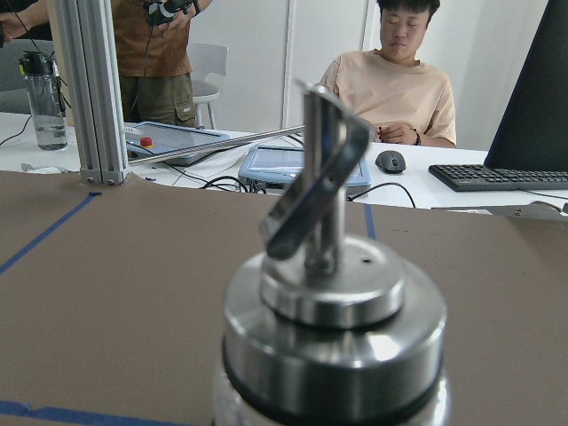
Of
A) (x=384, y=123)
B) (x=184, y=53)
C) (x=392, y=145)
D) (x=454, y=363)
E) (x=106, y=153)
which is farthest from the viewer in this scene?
(x=184, y=53)

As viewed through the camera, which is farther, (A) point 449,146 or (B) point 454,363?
(A) point 449,146

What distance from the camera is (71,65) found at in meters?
0.55

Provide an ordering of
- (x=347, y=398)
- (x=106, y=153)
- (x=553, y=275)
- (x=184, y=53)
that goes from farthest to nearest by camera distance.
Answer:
(x=184, y=53) → (x=106, y=153) → (x=553, y=275) → (x=347, y=398)

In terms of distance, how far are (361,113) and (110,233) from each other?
1.22 m

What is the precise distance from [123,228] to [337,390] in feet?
1.40

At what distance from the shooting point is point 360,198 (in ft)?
2.93

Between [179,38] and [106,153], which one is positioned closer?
[106,153]

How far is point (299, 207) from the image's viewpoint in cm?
16.4

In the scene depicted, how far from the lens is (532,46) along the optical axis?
59.4 cm

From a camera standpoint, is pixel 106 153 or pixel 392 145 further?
pixel 392 145

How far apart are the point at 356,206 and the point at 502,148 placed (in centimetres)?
27.7

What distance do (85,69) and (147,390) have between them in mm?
438

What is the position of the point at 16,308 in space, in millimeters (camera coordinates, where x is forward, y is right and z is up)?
(378, -248, -89)

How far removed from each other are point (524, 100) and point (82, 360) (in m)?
0.68

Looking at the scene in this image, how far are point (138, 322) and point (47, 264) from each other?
148 mm

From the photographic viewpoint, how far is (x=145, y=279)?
1.406ft

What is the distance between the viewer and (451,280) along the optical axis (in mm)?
459

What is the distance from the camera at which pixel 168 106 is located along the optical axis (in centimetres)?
163.4

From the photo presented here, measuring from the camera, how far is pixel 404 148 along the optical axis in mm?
1241

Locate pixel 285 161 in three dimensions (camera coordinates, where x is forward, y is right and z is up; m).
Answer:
(0.997, 0.001, 0.121)

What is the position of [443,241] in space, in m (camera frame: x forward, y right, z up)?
(0.537, 0.207, -0.039)

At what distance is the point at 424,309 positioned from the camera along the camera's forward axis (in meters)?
0.18
